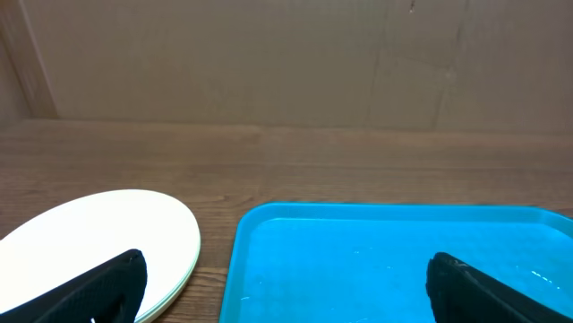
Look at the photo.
Input: Question for the scene: gripper goes 0.1 m ahead in its facing direction — is the white plate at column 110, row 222 still beyond it?
Output: Yes
Input: Determine the left-right offset of the tray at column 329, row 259 from the fingertips.
Output: The left/right gap between the gripper fingers and the tray measures 0.044 m to the right.
Input: Should you shift left or right to be lined up with the white plate?
Output: Aligning the TCP with the white plate requires a shift to the left.
Input: How much does the wrist need to advance for the fingertips to be even with the tray?
Output: Moving straight along its axis, the tool tip reaches the level of the tray after 0.161 m.
